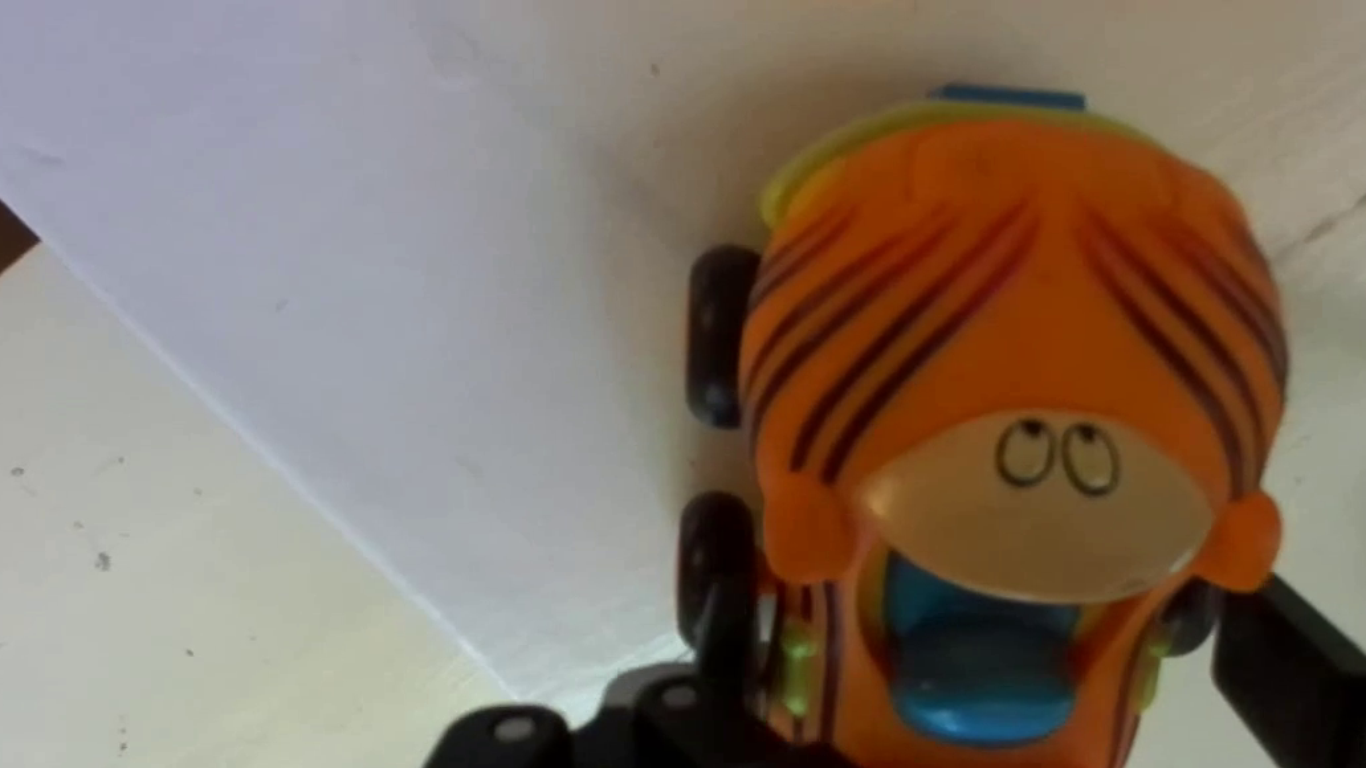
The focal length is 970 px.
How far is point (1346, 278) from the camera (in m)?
0.181
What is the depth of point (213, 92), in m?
0.150
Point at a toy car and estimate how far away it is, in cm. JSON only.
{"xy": [987, 355], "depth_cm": 11.6}
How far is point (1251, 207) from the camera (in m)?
0.174
